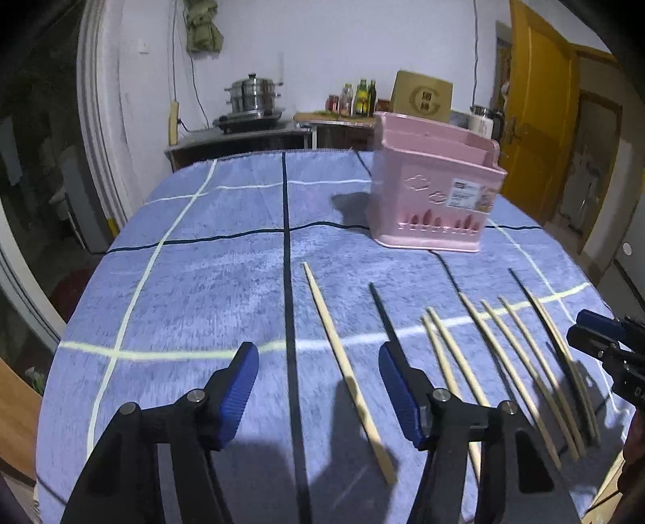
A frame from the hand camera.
> How distant is the surface at (x=503, y=339) from the surface at (x=246, y=219) (centimeters)? No need to be exact.
32 cm.
> For this photo, is the surface at (x=242, y=184) or the surface at (x=503, y=339) closer to the camera?
The surface at (x=503, y=339).
> Which lies at the greater depth: the surface at (x=358, y=119) or the surface at (x=305, y=324)?
The surface at (x=358, y=119).
